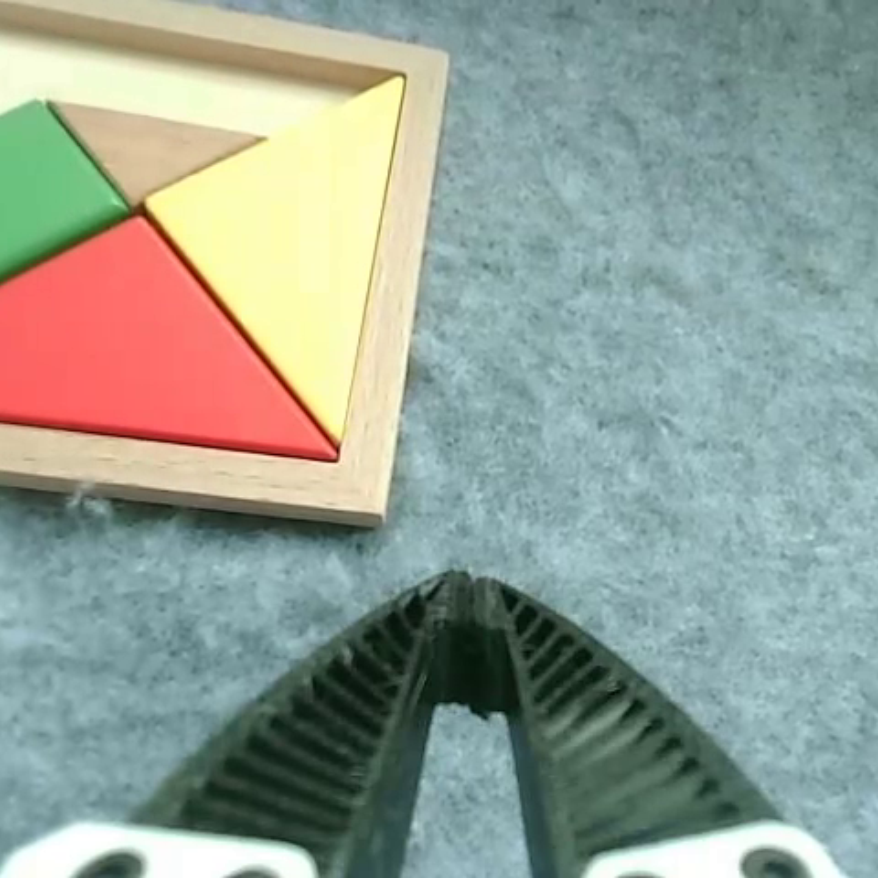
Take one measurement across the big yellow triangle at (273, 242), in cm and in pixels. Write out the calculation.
Actual span ~ 4.5 cm
Endpoints: (156, 222), (372, 260)
Span in pixels = sqrt((372 - 156)**2 + (260 - 222)**2) = 219 px
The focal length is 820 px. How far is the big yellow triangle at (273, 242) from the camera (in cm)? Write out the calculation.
Distance from the camera = focal length * actual span / span in pixels = 820 * 4.5 / 219 = 16.8 cm
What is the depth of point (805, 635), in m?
0.172
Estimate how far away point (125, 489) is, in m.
0.153
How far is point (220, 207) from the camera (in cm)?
17.7
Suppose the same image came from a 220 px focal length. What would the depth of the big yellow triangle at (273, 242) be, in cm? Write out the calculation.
Distance from the camera = focal length * actual span / span in pixels = 220 * 4.5 / 219 = 4.5 cm
